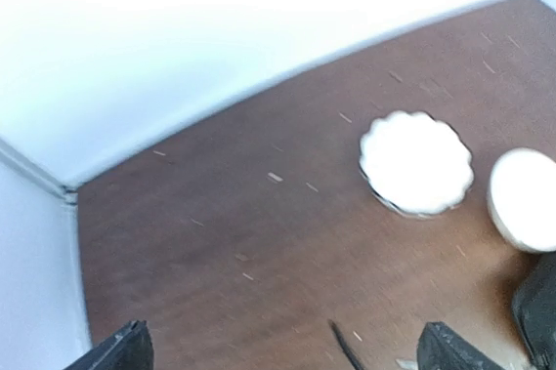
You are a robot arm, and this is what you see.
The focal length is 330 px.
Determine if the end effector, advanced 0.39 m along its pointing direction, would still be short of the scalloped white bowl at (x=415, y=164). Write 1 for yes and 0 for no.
0
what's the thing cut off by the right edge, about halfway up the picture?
It's a round white dish that looks like a bowl or cup.
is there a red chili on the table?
No, there's no red chili in view.
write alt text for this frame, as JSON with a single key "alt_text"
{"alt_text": "Wrist camera view of a dark brown wood-grain surface with white dishes on the right and white panels on the left and along the top"}
